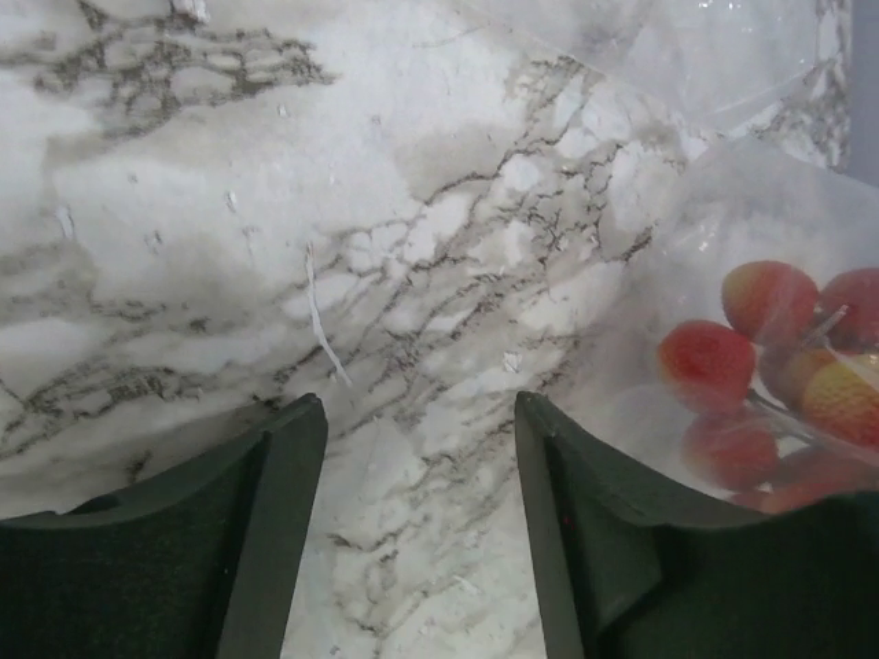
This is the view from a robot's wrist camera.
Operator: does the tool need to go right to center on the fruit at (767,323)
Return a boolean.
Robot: true
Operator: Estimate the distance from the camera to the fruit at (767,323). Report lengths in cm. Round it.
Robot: approx. 20 centimeters
